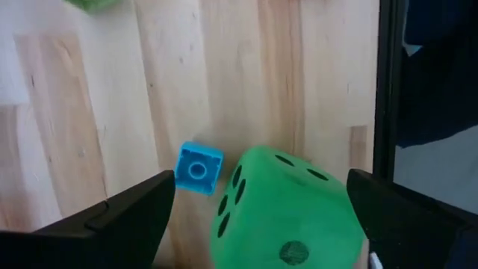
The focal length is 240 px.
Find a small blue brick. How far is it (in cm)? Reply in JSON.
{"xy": [199, 159], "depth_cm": 18.0}
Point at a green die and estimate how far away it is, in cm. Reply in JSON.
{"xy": [286, 225], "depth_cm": 13.4}
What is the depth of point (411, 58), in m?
0.199
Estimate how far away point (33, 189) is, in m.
0.195
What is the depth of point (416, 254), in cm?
7.0
